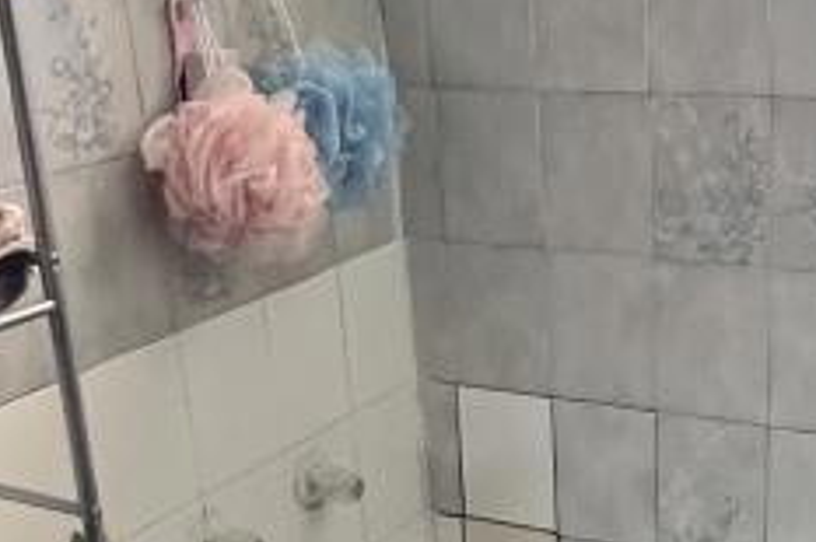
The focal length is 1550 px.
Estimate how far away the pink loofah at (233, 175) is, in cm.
156.5
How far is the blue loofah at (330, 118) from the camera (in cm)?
174.6
